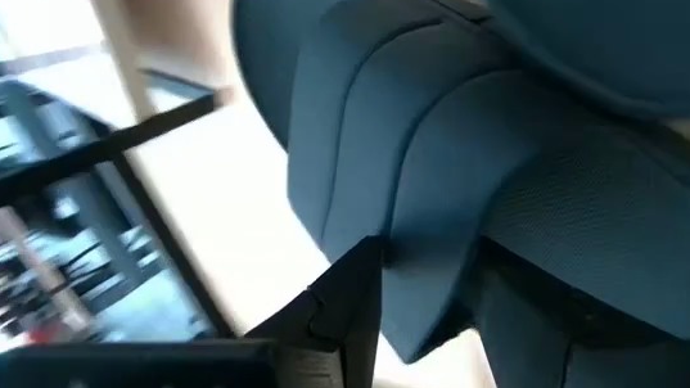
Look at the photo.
distance from camera to the dark strap at x=481, y=134	3.6 inches
the dark strap at x=481, y=134 left/right of gripper	right
